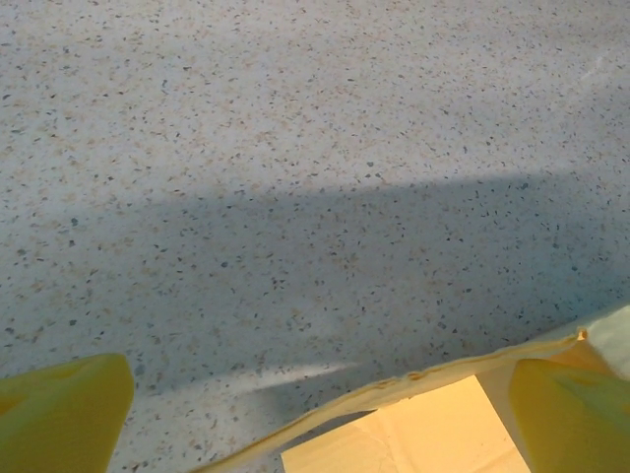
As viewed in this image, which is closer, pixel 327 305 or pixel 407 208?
pixel 327 305

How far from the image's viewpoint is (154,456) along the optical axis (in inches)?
6.42

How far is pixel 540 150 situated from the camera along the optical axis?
0.274m

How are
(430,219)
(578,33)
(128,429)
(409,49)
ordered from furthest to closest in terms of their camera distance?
(578,33)
(409,49)
(430,219)
(128,429)

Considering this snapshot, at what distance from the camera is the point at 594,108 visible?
30.3cm

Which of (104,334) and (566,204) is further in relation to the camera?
(566,204)

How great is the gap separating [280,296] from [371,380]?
6.3cm

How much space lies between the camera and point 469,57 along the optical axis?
301 millimetres

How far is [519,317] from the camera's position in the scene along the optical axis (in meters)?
0.219

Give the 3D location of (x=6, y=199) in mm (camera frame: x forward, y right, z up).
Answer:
(195, -159, 19)

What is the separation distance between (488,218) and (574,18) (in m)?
0.250

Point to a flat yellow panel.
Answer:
(413, 438)

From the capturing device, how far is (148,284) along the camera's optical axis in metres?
0.191

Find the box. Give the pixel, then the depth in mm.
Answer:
(423, 378), 190 mm

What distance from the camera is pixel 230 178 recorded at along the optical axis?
0.222 metres

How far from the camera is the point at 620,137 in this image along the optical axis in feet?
0.968

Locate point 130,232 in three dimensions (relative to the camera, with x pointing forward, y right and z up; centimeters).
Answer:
(20.0, -9.7, 0.2)

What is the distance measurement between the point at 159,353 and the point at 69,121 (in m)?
0.144

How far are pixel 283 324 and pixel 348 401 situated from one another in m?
0.049
